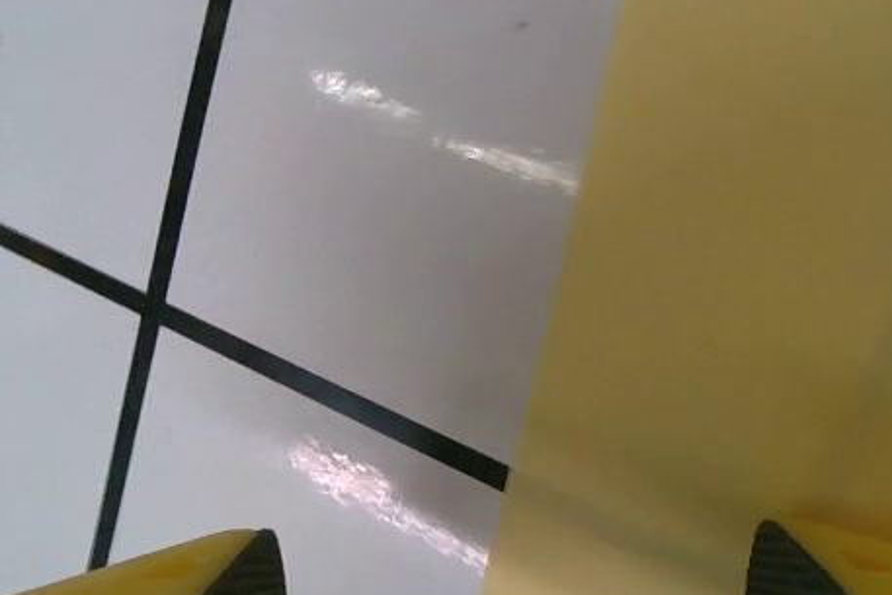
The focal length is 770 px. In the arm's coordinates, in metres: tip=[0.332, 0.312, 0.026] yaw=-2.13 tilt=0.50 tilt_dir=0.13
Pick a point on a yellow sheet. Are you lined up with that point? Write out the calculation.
Yellow sheet: pixel (851, 196)
Going straight down, the gripper lands at: (546, 524)
Error right in the image ≈ 0.037 m
Error up in the image ≈ 0.043 m
Image right, in the arm's axes = (cos(yaw), sin(yaw)) = (cos(-2.13), sin(-2.13)) = (-0.531, -0.848)
Image up, in the arm's axes = (-sin(yaw), cos(yaw)) = (0.848, -0.531)
Move = error right × image right + error up × image up = 0.037 × (-0.531, -0.848) + 0.043 × (0.848, -0.531) = (0.017, -0.054) m
Goal = tip + move = (0.332, 0.312) + (0.017, -0.054) = (0.349, 0.258) m
Distance to move = √(0.017² + (-0.054)²) = 0.057 m
Lined up (within 0.02 m)? 0.057 ≥ 0.02, so no
